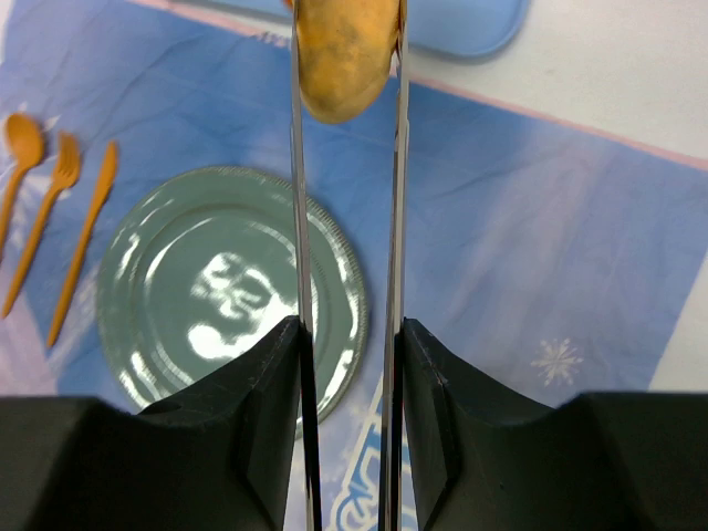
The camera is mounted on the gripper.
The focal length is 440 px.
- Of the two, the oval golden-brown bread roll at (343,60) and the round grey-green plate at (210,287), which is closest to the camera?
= oval golden-brown bread roll
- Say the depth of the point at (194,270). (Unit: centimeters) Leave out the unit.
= 35
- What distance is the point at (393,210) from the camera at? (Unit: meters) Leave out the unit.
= 0.32
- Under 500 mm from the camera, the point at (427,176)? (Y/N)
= Y
